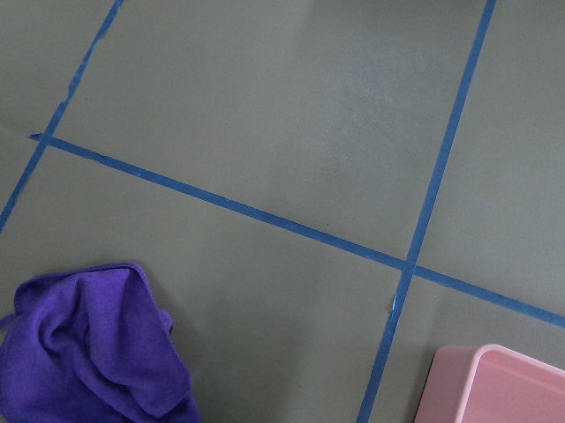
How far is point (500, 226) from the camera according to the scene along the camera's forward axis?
0.401 metres

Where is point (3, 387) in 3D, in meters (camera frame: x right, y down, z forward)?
(-0.237, 0.150, 0.343)

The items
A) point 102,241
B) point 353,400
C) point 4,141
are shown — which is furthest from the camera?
point 4,141

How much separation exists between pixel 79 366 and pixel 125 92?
0.281 metres

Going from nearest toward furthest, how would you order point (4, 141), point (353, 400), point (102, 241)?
point (353, 400), point (102, 241), point (4, 141)

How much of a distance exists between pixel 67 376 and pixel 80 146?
23.0 cm

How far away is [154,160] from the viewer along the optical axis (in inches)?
16.85

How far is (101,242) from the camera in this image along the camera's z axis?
0.413 metres

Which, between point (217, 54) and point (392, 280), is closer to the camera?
point (392, 280)

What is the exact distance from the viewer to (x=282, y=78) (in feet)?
1.452

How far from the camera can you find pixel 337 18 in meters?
0.456

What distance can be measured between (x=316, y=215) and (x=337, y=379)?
0.510 feet

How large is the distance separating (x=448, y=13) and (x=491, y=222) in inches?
9.35

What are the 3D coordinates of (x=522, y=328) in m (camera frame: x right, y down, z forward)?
(0.223, 0.110, 0.380)

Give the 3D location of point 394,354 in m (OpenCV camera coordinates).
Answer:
(0.103, 0.135, 0.379)

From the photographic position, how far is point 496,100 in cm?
42.9

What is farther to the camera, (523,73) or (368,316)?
(523,73)

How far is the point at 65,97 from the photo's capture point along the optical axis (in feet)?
1.468

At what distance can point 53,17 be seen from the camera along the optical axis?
1.544 ft

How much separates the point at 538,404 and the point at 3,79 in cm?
63.7

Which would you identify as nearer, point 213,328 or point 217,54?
point 213,328

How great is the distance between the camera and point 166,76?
1.471ft

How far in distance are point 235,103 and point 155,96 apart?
88 mm
